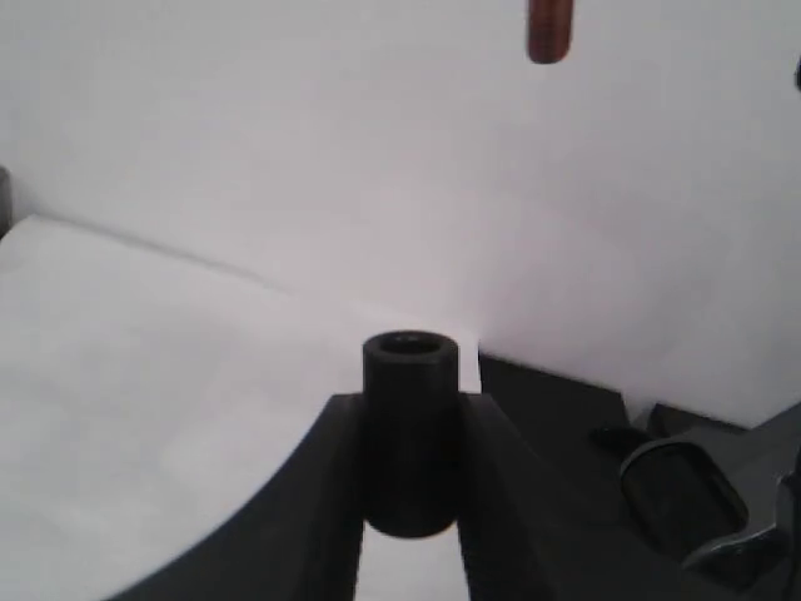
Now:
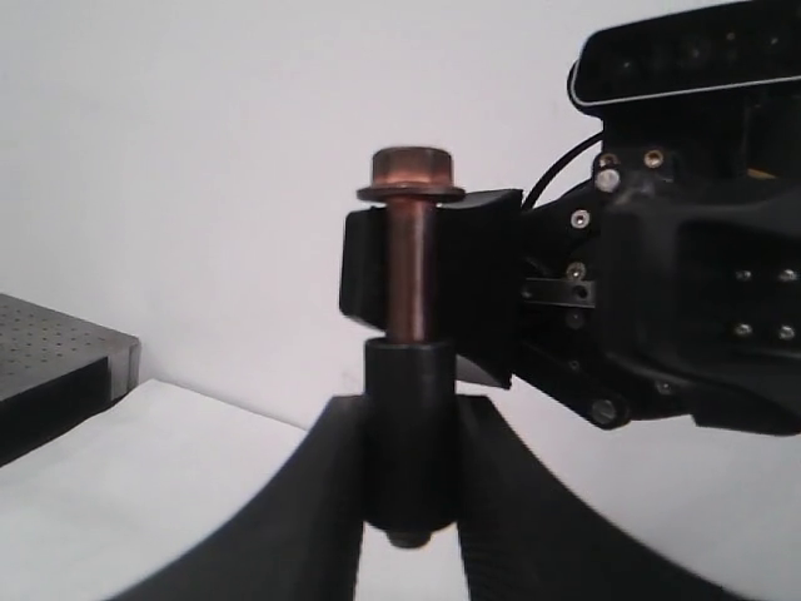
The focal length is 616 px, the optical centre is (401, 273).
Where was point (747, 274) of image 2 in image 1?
moved
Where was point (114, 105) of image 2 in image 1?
out of view
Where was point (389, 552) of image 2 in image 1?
[310, 401]
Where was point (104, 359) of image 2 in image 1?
out of view
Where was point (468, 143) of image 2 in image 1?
out of view
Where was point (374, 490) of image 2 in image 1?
on the gripper
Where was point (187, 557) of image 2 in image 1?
on the gripper
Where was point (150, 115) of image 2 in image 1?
out of view
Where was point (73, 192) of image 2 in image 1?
out of view
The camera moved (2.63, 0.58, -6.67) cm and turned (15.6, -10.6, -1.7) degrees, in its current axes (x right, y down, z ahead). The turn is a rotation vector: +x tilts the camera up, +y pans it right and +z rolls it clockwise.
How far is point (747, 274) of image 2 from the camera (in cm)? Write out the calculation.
Match in image 1: it moved, so can't triangulate
Depth by eye ≈ 14.6 cm
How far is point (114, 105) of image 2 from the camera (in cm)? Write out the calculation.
Match in image 1: out of view, so can't triangulate
Depth by eye ≈ 77.6 cm
